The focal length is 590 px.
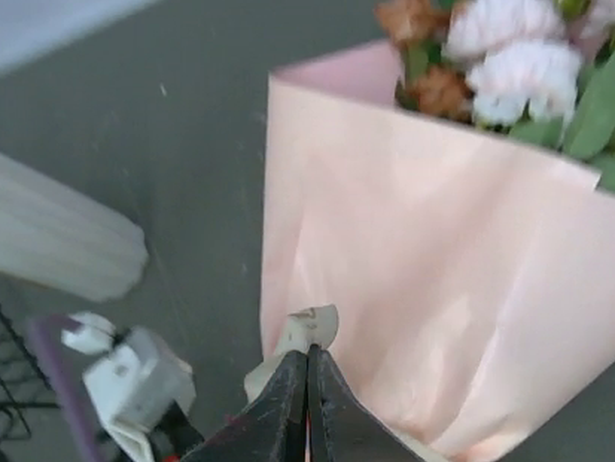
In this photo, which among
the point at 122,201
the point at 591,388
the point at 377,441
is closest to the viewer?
the point at 377,441

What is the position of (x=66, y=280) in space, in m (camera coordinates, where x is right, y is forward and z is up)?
(-0.199, 0.484, -0.042)

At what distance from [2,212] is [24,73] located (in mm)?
365

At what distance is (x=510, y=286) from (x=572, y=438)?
0.380ft

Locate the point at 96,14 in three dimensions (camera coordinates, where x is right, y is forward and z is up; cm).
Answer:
(-23.8, 68.3, 24.3)

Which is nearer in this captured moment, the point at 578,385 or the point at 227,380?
the point at 578,385

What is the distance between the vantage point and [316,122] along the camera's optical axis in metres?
0.420

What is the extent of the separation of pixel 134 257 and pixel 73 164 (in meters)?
0.159

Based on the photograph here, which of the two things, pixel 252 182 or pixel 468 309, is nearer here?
pixel 468 309

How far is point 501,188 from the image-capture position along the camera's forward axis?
0.333 m

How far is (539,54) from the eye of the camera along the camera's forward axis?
34.0 centimetres

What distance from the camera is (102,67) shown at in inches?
25.69

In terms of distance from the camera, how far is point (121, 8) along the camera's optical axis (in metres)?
0.672

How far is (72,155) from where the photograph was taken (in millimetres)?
625

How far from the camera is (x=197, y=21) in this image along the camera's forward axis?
24.22 inches

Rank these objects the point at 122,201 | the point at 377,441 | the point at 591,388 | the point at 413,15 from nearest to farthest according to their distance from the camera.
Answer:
the point at 377,441
the point at 591,388
the point at 413,15
the point at 122,201

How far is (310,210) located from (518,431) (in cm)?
19.5

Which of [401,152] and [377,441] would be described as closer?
[377,441]

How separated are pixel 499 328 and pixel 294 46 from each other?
0.341m

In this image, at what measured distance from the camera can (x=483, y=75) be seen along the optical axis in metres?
0.358

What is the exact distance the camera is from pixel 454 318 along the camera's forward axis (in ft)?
1.092

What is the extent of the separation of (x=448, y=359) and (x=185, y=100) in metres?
0.380

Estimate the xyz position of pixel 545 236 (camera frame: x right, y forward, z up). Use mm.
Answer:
(133, 322, -3)
